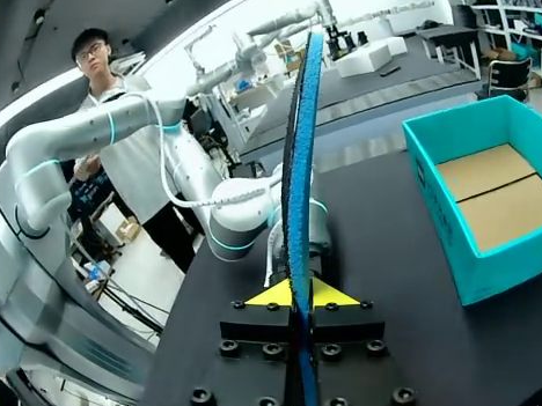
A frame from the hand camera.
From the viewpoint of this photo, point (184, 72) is 425 centimetres away.
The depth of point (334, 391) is 5 centimetres.
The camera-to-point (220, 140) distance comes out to 235 centimetres.
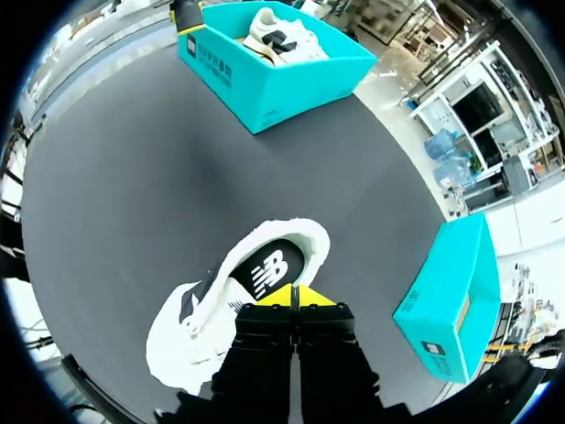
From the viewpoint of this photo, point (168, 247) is 23 centimetres away.
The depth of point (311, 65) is 21 centimetres.
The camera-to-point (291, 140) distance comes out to 33 centimetres.
